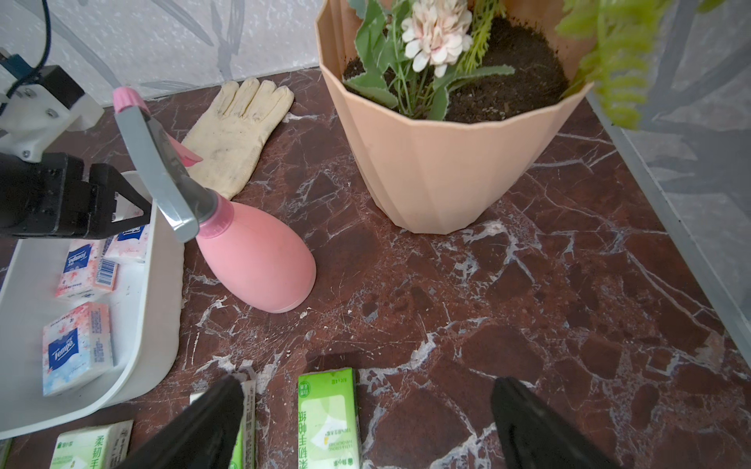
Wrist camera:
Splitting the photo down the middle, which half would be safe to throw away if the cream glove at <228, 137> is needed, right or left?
right
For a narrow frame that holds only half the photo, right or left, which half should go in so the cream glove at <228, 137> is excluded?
right
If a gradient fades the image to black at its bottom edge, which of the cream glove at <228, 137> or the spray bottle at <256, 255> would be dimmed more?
the spray bottle
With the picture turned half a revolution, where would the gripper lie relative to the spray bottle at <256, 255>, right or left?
left
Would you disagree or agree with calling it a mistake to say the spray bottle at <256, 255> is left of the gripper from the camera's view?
disagree
